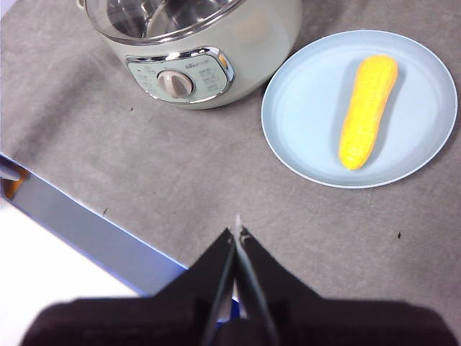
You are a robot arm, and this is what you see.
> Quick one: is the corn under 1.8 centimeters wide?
no
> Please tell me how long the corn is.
13.1 centimeters
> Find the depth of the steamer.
34.8 centimeters
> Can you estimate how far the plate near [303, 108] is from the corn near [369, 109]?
8.5 centimeters
